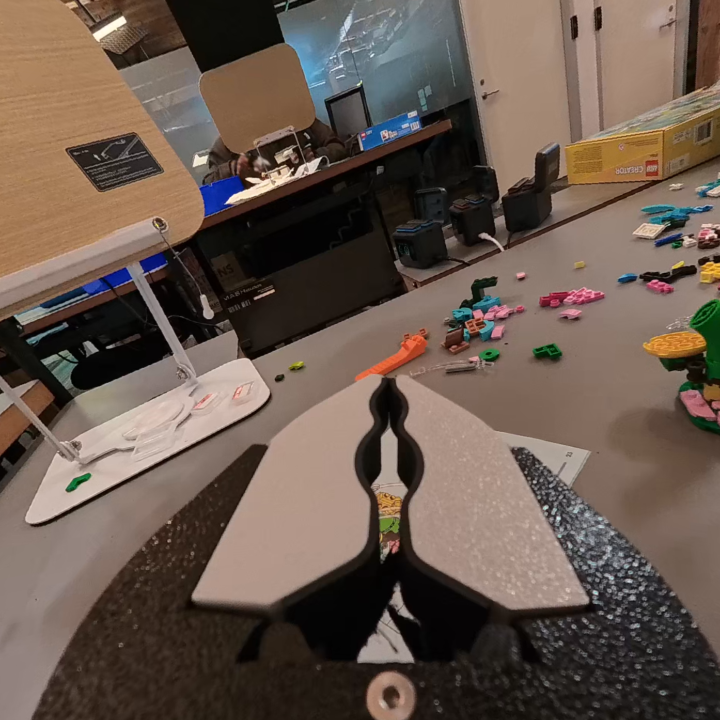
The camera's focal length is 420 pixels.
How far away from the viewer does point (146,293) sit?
About 446 mm.
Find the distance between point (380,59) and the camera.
About 3734 mm.
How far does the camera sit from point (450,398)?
About 295 mm.
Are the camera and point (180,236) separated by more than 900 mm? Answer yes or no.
No.
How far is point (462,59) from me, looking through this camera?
About 3835 mm.
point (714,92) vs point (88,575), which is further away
Point (714,92).
